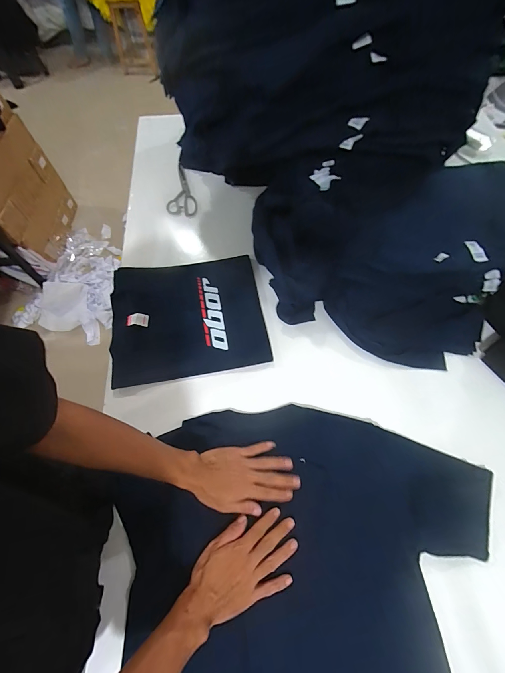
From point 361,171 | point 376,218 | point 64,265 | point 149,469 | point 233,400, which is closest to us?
point 149,469

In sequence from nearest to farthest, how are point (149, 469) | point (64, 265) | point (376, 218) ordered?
point (149, 469)
point (376, 218)
point (64, 265)

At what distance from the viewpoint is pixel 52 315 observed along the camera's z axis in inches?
66.30

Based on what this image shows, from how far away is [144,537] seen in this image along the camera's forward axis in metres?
0.494

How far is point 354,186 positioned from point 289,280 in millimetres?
373

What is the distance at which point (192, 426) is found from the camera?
0.559 m

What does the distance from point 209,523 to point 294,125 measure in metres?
0.846

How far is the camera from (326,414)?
0.571 meters

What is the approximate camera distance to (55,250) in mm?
1868

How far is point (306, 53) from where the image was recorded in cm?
53.5

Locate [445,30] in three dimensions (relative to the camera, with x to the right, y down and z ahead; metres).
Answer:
(0.372, -0.588, 0.560)

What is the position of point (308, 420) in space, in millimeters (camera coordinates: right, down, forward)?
(108, 163, 566)

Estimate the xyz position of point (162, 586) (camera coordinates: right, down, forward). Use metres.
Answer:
(-0.146, 0.409, 0.475)

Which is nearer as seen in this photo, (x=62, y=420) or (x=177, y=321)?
(x=62, y=420)

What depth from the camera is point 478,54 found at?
2.094ft

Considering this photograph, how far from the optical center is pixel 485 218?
69.9cm

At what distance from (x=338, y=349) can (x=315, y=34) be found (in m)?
0.584

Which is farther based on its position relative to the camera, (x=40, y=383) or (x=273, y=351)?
(x=273, y=351)

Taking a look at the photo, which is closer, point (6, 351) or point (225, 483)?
point (6, 351)

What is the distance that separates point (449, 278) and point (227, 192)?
631mm

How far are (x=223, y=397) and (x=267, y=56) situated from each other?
0.641 metres

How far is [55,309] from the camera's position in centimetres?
169.7

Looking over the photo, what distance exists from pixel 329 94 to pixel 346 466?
750 millimetres
